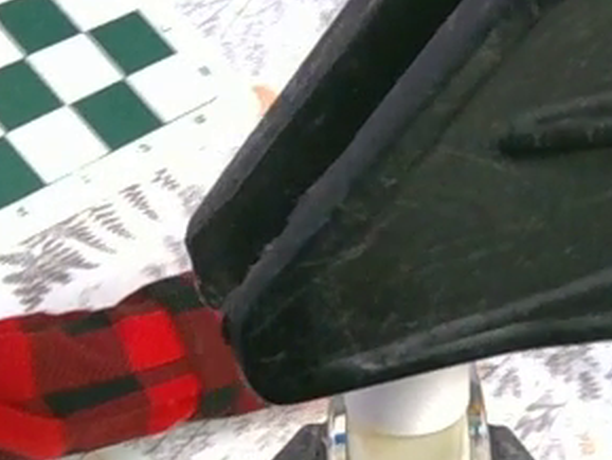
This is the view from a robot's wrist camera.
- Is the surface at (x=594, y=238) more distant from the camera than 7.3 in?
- No
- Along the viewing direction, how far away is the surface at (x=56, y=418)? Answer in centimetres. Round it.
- About 37 cm
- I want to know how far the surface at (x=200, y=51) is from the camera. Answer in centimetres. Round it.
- About 56 cm
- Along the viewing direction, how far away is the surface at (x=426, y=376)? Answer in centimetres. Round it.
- About 11 cm
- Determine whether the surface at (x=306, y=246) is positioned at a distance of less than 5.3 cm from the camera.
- No
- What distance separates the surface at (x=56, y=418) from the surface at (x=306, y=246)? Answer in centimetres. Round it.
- About 31 cm
